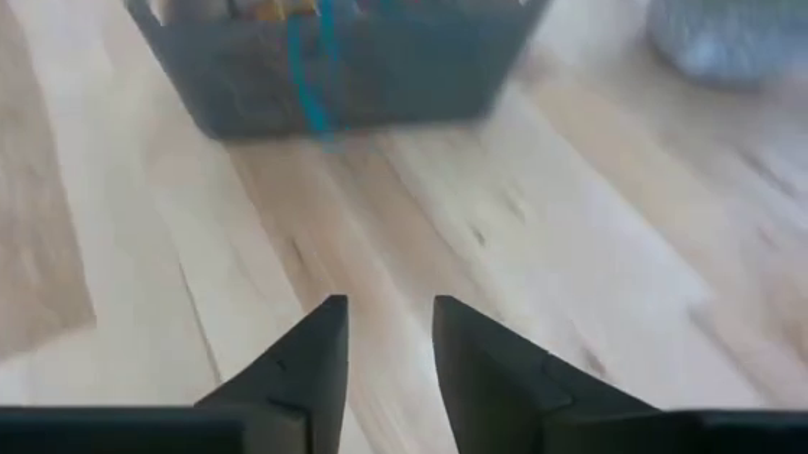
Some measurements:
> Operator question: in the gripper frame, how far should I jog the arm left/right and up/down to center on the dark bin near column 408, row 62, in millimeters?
It's 18mm right and 53mm up.
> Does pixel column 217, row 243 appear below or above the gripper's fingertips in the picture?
In the picture, pixel column 217, row 243 is above the gripper's fingertips.
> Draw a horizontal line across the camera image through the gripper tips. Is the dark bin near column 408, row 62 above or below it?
The dark bin near column 408, row 62 appears above the gripper tips in the camera image.
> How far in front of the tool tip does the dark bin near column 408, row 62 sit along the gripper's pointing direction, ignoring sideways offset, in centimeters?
Approximately 14.4cm.
